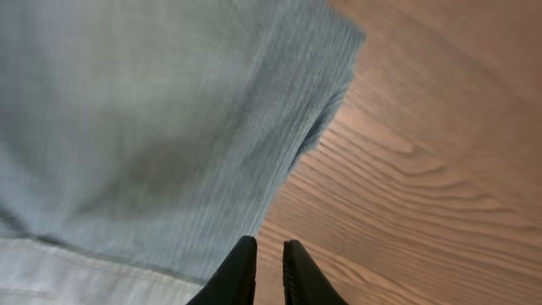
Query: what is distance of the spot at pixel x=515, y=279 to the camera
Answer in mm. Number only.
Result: 303
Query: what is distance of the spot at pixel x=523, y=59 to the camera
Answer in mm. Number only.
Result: 238
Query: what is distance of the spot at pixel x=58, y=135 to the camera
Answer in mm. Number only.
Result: 201
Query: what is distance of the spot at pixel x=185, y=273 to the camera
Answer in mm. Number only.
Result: 243
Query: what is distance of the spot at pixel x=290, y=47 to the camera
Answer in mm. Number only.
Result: 208
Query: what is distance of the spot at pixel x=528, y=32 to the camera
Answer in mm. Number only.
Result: 233
